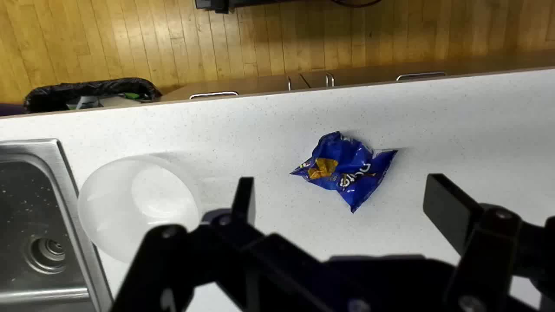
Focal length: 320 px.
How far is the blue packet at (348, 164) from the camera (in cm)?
55.7
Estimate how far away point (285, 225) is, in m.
0.630
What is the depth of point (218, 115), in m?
0.557
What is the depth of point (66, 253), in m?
0.664
